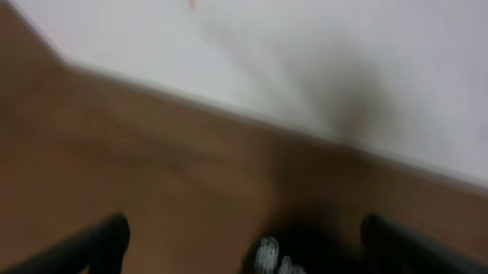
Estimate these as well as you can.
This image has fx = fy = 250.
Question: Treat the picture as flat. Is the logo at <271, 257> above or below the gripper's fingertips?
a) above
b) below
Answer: b

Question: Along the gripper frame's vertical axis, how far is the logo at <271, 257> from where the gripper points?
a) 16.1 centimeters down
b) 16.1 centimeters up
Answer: a

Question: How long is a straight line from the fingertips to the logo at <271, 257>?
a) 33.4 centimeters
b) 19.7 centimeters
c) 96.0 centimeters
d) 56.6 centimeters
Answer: b

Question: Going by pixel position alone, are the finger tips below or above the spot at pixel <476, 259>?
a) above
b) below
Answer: a

